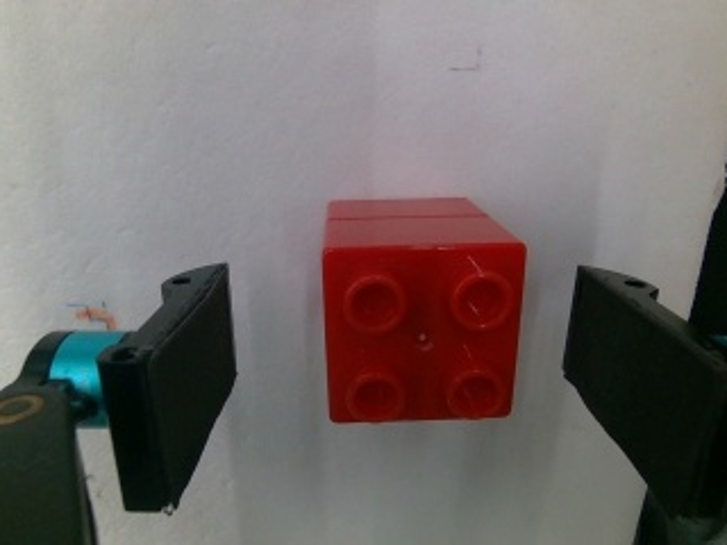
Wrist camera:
At which pixel can you see the red block, and how far away, in centimetres?

<421, 330>, 7.5 centimetres

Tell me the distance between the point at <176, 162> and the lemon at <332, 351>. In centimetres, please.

Not visible

Relative to the camera, is the point at <498, 414> farther off than the point at <485, 505>? Write 1 for yes and 0 for no.

0

What's the z-distance of the point at <80, 110> from the camera (centimetres)?

10.5 centimetres

Give a pixel on a white table, and its distance along the optical axis in centimetres.

<42, 137>, 10.7 centimetres

